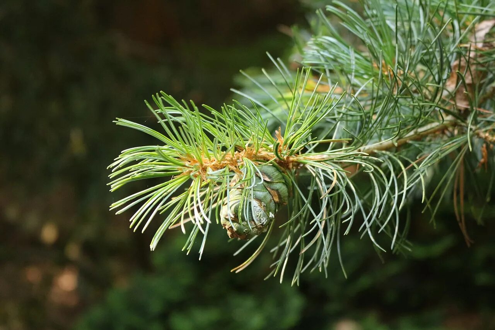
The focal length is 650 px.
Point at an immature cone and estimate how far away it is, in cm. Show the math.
Pixel: (256, 205)
Edges: (228, 235), (280, 172)
Size in the image = sqrt((280 - 228)^2 + (235 - 172)^2) = 82 px
Actual size ≈ 5.2 cm
Depth = focal length * actual size / size in the image = 650 * 5.2 / 82 = 41.2 cm
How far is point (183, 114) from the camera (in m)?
0.403
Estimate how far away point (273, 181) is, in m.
0.424
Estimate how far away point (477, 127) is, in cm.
47.9
